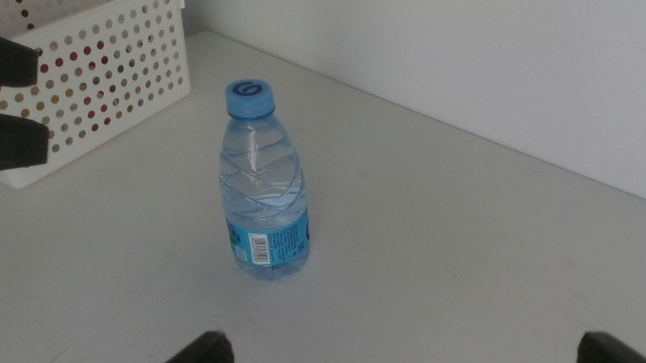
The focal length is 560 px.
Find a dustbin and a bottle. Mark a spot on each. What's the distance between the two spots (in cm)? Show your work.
Dustbin: pixel (108, 72), depth ~ 57.7 cm
Bottle: pixel (264, 183), depth ~ 40.8 cm
Offset across the image ~ 23.1 cm
Depth offset = 57.7 - 40.8 = 16.9 cm
Straight-line distance = sqrt(offset across the image**2 + depth offset**2) = sqrt(23.1**2 + 16.9**2) = 28.6 cm
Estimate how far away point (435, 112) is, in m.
0.673
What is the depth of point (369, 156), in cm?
61.9
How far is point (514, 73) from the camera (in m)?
0.581
